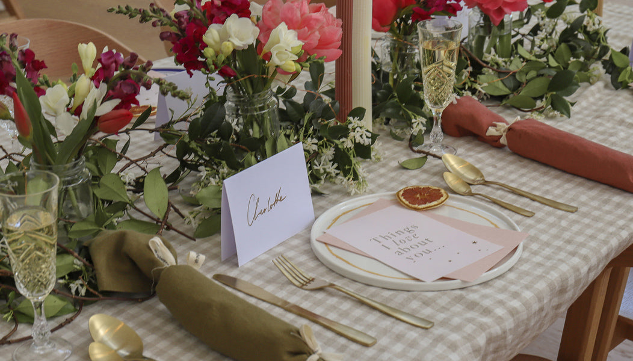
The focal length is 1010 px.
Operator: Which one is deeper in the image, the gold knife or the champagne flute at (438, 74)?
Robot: the champagne flute
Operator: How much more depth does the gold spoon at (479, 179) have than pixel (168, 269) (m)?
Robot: 0.269 metres
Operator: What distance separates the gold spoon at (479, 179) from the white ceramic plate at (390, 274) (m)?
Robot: 0.276 metres
